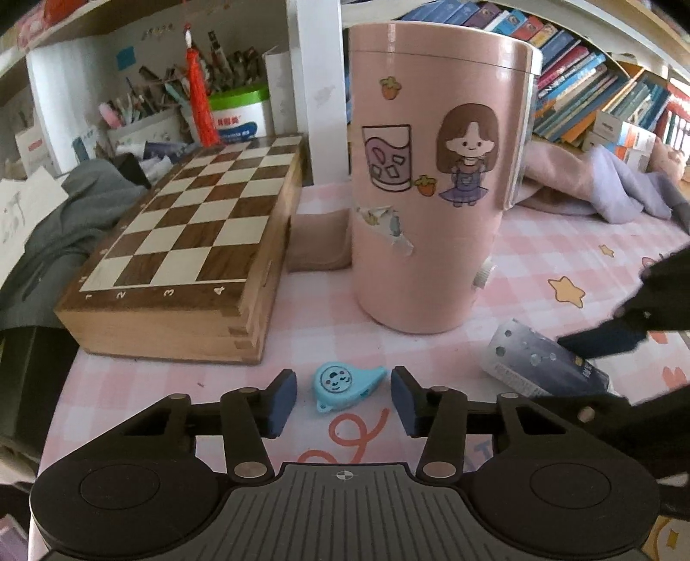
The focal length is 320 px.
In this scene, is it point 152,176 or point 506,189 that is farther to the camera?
point 152,176

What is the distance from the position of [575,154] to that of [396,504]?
15.17 inches

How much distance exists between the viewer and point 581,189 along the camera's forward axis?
0.857ft

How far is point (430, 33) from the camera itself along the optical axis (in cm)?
8.2

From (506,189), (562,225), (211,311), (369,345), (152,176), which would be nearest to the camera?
(506,189)

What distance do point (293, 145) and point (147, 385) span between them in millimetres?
265

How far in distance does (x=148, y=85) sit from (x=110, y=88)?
0.168 metres

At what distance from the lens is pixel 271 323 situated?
20.1 cm

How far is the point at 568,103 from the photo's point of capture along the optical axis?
33.7 centimetres

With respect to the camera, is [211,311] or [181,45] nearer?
[211,311]

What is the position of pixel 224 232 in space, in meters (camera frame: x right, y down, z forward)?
(-0.077, -0.041, 0.191)

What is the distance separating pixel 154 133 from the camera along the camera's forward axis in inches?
15.44

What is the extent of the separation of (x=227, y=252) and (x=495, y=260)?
0.198 meters

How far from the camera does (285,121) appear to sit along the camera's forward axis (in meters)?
0.349

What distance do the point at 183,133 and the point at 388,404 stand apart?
0.508 meters

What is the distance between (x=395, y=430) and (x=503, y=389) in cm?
6.6

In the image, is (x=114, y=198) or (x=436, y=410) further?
(x=114, y=198)

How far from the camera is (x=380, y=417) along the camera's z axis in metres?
0.155

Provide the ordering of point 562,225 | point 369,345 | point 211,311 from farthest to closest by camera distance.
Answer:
point 562,225 > point 369,345 > point 211,311

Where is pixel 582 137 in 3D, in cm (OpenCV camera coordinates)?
(37.3, -25.2, 35.9)

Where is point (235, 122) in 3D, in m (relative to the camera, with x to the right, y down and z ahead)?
(-0.136, -0.214, 0.336)

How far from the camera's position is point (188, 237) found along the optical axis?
0.623 ft

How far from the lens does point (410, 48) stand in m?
0.088
